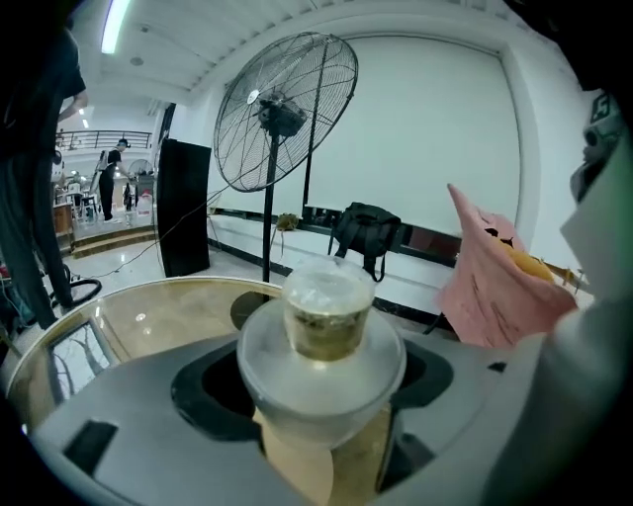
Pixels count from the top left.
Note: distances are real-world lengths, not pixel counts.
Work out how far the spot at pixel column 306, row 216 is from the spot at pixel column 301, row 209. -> ~9.8 centimetres.
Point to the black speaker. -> column 183, row 203
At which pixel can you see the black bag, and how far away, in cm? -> column 366, row 233, 94.8 centimetres
